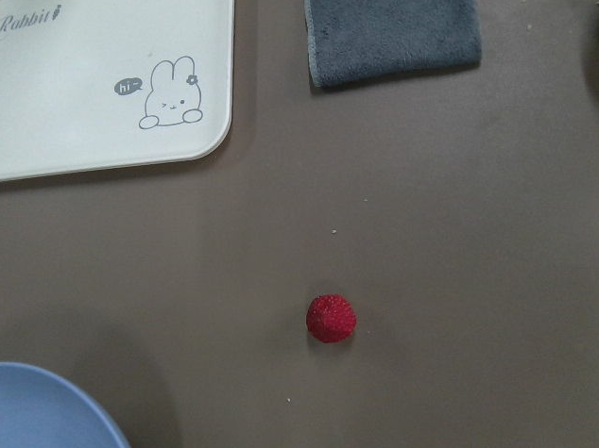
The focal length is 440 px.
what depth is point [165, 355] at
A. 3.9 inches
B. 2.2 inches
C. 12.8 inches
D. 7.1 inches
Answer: C
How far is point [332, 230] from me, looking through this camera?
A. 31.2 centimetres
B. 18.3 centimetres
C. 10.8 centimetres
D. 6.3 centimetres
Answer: A
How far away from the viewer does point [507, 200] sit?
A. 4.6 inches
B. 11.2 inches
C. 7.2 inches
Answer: B
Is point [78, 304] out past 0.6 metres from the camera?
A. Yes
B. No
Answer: B
